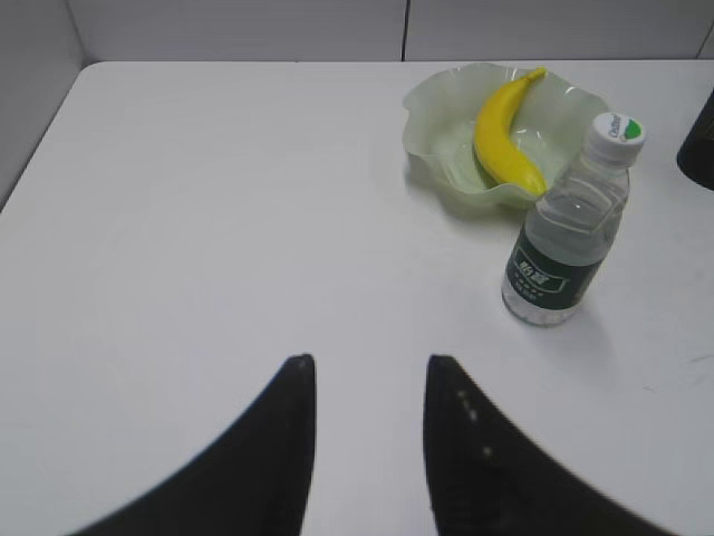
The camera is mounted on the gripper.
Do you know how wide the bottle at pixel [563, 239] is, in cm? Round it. 5 centimeters.
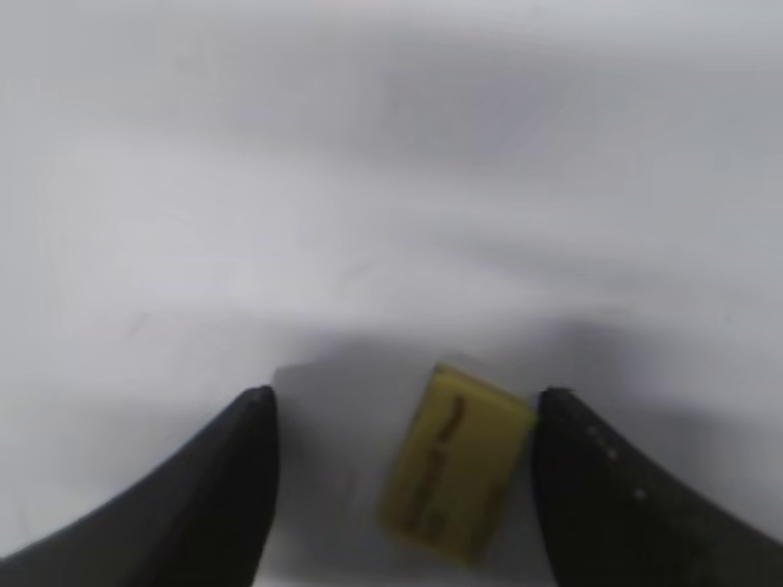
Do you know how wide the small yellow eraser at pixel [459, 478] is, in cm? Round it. 2 centimeters.
